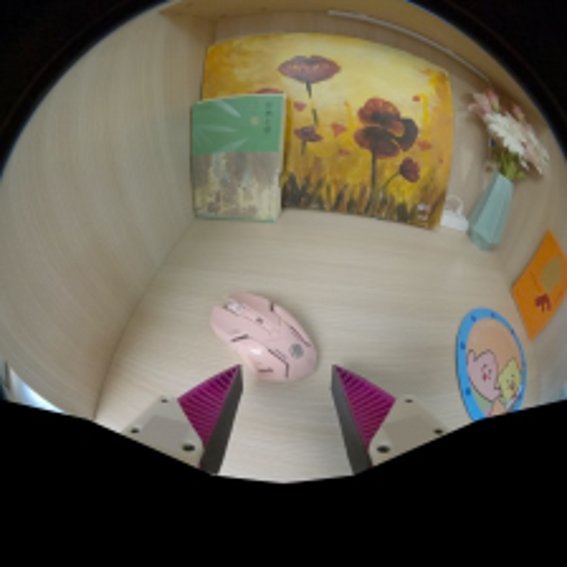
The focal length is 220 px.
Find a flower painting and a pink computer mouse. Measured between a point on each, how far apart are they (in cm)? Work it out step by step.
Flower painting: at (355, 127), depth ≈ 30.0 cm
Pink computer mouse: at (264, 332), depth ≈ 19.8 cm
Gap in the image plane ≈ 34.6 cm
Depth gap = 30.0 - 19.8 = 10.2 cm
Total distance = sqrt(gap in the image plane^2 + depth gap^2) = sqrt(34.6^2 + 10.2^2) = 36.1 cm
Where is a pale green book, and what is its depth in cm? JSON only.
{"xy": [239, 158], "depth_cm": 32.7}
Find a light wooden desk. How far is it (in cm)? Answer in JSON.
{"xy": [380, 279], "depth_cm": 29.6}
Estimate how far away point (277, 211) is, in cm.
38.2
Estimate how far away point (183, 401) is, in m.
0.096
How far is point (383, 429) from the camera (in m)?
0.072
